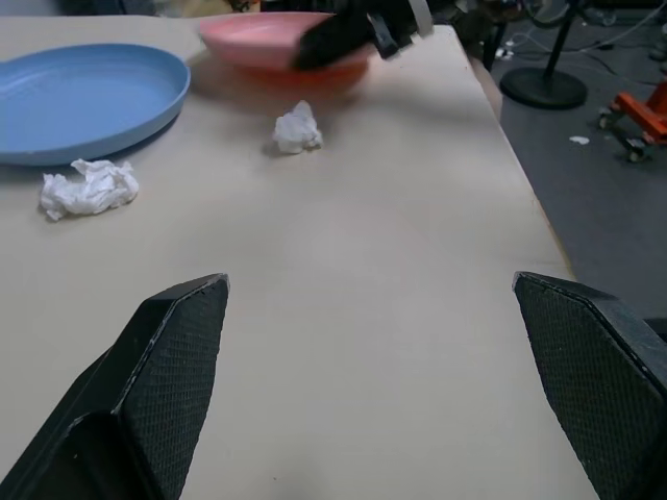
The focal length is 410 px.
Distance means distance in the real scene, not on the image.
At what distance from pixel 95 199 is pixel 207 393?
0.23 metres

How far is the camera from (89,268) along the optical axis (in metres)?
0.24

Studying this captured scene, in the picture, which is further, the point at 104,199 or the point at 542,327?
the point at 104,199

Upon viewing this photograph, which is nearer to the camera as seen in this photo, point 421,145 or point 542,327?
point 542,327

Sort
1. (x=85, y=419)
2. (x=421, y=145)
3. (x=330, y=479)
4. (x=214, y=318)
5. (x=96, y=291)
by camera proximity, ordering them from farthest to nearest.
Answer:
(x=421, y=145) > (x=96, y=291) > (x=330, y=479) > (x=214, y=318) > (x=85, y=419)

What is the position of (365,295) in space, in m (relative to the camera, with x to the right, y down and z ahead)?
(0.019, 0.022, 0.221)

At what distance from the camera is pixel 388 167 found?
0.30 metres

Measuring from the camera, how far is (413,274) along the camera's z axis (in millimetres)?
231

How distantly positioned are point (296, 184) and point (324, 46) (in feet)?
0.41

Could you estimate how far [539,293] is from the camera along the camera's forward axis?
3.59 inches

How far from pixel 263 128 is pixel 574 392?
0.31 meters

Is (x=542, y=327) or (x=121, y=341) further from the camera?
(x=542, y=327)

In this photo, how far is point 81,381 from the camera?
6.1 centimetres

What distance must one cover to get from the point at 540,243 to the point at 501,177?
0.07 m

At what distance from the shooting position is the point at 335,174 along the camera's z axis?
0.30 m

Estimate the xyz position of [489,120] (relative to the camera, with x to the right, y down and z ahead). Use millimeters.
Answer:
(138, -116, 354)

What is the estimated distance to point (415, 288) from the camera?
0.23 meters

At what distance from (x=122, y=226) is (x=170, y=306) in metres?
0.22

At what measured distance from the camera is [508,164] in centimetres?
30.9

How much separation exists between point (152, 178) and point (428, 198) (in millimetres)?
197

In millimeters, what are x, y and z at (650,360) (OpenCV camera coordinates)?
(49, 16, 61)

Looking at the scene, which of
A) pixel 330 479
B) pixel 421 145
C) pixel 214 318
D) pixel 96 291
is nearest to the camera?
pixel 214 318

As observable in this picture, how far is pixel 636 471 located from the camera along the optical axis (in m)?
0.06
